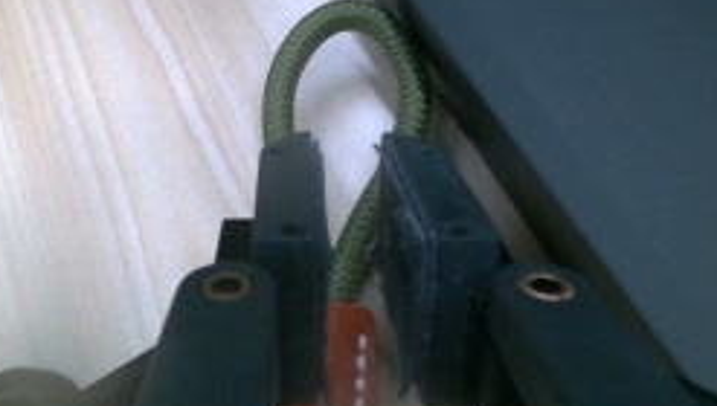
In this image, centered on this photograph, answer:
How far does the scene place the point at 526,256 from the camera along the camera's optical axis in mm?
130

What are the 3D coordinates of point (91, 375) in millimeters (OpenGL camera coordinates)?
(-57, -37, -131)

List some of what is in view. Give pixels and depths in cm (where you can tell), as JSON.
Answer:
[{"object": "black oval tray", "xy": [663, 18], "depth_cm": 14.1}, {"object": "orange-red tag", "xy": [346, 378]}]

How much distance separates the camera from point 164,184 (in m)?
0.142

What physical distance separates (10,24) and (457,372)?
15.1 cm

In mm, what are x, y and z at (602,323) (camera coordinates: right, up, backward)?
(25, -12, -69)

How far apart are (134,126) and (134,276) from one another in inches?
1.46

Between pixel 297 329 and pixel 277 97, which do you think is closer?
pixel 297 329

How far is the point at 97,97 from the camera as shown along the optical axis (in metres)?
0.151

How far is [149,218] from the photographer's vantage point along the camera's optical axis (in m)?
0.140

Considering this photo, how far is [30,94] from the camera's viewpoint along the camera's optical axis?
0.504ft

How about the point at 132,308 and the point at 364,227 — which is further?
the point at 132,308

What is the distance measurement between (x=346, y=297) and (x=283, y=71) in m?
0.049

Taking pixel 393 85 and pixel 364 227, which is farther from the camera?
pixel 393 85

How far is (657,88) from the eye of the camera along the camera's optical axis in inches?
5.37

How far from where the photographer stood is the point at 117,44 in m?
0.155

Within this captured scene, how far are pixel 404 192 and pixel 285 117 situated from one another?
5.2 cm

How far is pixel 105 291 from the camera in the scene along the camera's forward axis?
0.136 meters
